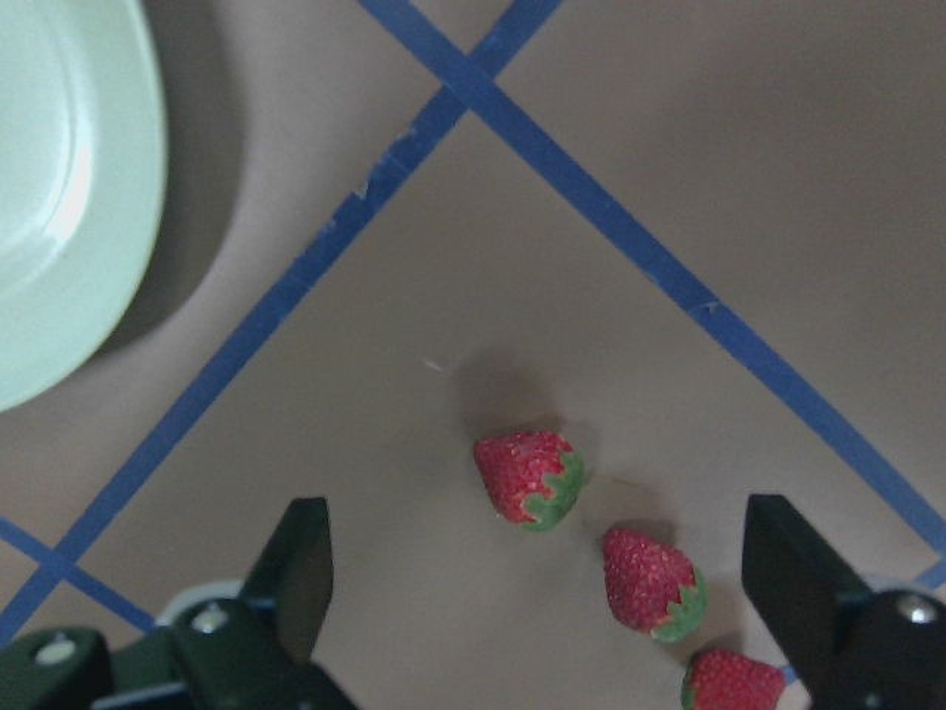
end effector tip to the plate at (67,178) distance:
16.8 centimetres
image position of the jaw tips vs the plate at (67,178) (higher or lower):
lower
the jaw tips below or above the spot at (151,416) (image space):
below
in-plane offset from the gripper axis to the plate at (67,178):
left: 13.6 centimetres / up: 7.9 centimetres
